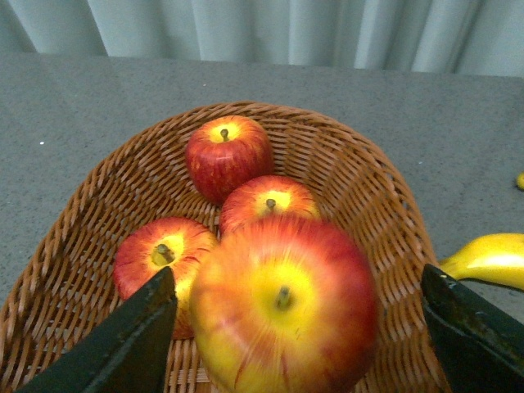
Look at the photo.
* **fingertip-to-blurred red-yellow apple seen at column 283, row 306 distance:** 1.1 cm.
